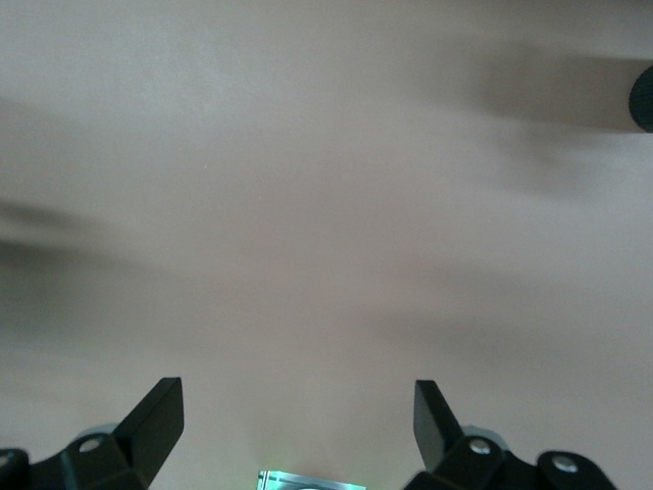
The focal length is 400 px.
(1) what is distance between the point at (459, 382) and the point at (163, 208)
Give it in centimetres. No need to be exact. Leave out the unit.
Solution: 55
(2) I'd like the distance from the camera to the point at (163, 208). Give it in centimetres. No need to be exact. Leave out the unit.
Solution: 60
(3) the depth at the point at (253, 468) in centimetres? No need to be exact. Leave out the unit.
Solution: 71
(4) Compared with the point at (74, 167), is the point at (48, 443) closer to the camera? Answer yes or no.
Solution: No.
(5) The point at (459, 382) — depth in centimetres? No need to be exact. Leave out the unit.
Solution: 66
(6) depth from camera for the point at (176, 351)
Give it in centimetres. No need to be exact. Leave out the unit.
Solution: 66
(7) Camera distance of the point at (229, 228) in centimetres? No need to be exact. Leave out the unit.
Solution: 61
